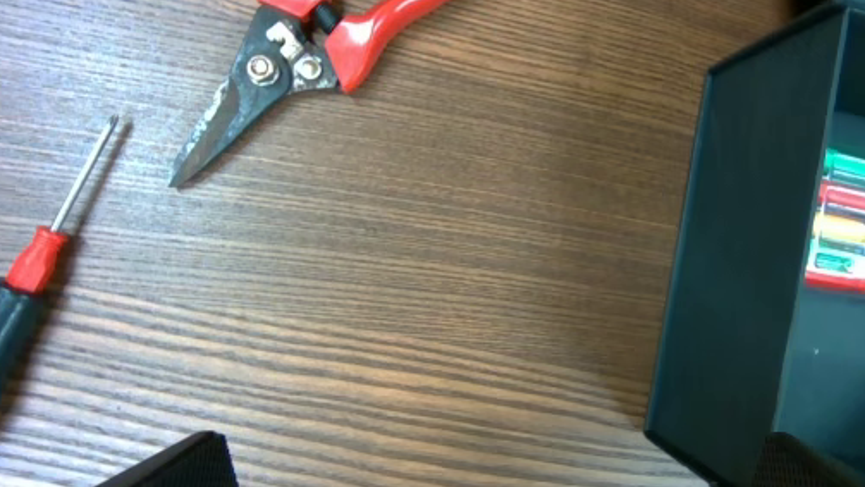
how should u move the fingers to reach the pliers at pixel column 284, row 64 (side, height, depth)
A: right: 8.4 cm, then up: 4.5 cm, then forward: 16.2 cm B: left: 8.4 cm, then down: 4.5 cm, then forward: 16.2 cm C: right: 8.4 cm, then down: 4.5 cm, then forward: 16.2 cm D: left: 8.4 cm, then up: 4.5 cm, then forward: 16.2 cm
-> D
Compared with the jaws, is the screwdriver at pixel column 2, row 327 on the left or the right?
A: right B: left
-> B
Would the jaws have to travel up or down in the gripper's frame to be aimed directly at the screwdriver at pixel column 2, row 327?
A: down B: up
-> A
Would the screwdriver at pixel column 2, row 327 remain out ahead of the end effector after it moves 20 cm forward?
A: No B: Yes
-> A
